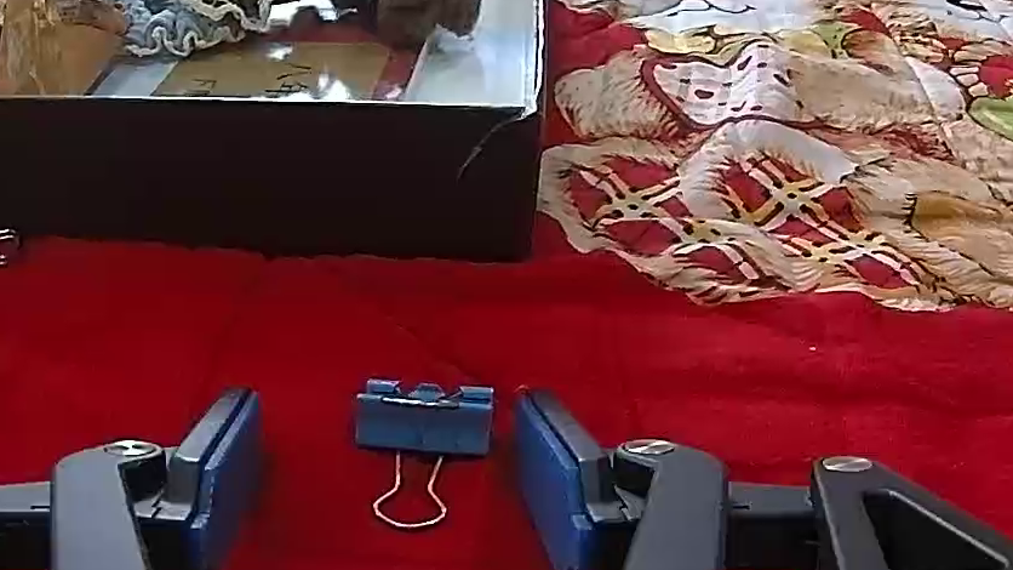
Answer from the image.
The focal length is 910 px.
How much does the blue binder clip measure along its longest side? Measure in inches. Around 1.1 inches, longest side.
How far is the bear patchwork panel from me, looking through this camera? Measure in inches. Around 10.9 inches.
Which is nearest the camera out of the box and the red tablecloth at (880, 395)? The red tablecloth is closest.
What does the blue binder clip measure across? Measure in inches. Around 0.6 inches, I'd say.
